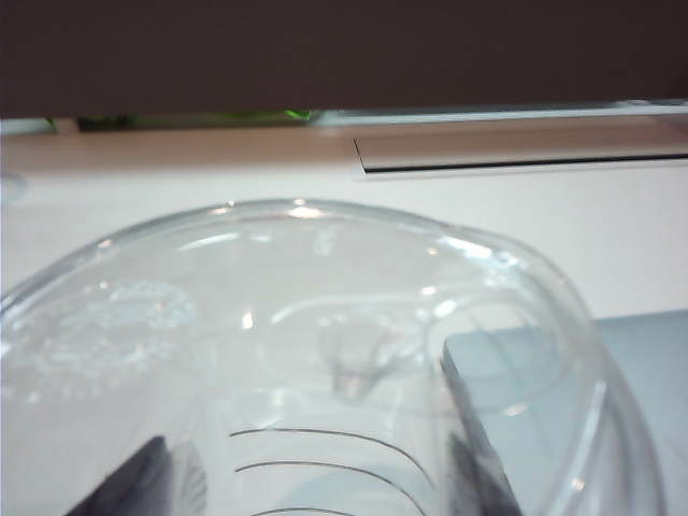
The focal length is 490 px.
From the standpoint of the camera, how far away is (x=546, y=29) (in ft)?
1.76

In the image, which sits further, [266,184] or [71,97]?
[71,97]

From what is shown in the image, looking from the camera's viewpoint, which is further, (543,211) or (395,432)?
(543,211)

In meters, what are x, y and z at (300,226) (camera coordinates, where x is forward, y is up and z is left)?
(0.418, 0.028, 0.045)

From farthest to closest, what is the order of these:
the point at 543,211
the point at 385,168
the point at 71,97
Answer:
1. the point at 71,97
2. the point at 385,168
3. the point at 543,211

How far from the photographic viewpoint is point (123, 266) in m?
0.36

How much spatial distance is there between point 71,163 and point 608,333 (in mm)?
481

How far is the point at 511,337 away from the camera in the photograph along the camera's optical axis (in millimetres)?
300

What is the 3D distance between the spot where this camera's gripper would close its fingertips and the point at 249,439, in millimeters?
168

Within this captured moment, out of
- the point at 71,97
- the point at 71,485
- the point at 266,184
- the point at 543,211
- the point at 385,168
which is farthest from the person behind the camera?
the point at 71,97

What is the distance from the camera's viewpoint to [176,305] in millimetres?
336

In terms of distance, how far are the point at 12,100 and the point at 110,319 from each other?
1.142 ft

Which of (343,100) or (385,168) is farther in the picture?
(343,100)

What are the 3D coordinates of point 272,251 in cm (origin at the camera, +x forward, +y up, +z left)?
(38.9, 0.7, 6.4)

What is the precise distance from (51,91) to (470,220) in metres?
0.46

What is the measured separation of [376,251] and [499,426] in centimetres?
17.9

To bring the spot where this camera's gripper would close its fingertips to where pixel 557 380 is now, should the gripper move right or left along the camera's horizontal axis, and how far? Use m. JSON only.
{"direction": "right", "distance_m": 0.119}

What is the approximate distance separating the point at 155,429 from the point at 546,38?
54.3 centimetres

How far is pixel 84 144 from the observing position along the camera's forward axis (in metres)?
0.52

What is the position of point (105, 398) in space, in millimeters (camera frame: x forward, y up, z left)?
(272, -77, 137)

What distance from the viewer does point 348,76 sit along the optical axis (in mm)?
544

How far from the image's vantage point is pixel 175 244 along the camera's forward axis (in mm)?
385

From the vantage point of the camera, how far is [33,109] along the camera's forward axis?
20.70 inches

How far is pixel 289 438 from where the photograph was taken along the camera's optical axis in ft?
0.81

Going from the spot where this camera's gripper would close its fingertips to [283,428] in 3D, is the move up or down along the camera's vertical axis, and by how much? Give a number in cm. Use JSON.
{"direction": "down", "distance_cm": 4.9}

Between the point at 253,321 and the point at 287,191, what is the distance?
150 mm

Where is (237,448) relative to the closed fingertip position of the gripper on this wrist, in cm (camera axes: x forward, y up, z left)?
(14.8, -5.6, 4.8)
